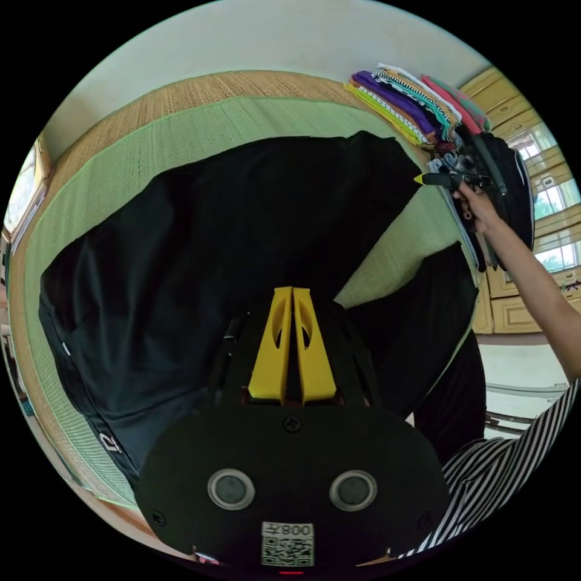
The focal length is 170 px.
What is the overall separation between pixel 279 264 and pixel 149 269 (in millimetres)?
138

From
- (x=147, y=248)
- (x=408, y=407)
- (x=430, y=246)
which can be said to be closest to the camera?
(x=147, y=248)

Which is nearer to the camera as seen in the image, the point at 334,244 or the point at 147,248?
the point at 147,248

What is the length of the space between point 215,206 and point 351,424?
216 mm

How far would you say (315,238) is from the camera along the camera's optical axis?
188 millimetres

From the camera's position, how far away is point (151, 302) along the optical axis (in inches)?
5.45

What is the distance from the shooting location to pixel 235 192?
17.0cm

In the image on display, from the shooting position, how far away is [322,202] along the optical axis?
196 mm

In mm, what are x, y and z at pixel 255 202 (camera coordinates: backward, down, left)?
(-175, -107, 44)

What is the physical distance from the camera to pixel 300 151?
0.198 m

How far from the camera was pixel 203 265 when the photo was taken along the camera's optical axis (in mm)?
158

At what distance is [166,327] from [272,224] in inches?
6.12

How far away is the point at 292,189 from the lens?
0.613ft

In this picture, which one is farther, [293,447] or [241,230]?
[241,230]

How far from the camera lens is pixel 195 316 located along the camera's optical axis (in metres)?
0.150

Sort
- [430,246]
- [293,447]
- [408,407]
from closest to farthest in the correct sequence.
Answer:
[293,447], [408,407], [430,246]

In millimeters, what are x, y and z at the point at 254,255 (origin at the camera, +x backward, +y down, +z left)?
(-170, -42, 41)

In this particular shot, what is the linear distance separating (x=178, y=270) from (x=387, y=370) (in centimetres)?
27.0

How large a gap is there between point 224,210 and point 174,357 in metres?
0.163

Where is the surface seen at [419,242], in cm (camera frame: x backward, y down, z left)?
(-25.6, -9.8, -23.3)

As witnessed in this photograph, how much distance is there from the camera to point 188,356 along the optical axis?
143mm

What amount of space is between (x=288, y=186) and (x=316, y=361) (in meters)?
0.200
